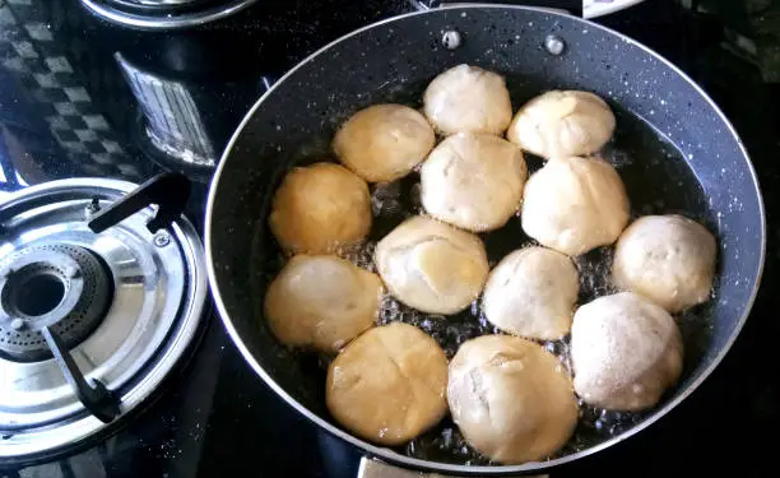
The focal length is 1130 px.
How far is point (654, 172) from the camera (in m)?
0.63
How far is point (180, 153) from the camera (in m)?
0.66
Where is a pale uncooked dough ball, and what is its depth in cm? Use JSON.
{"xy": [511, 399], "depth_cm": 52.9}
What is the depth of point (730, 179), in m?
0.59
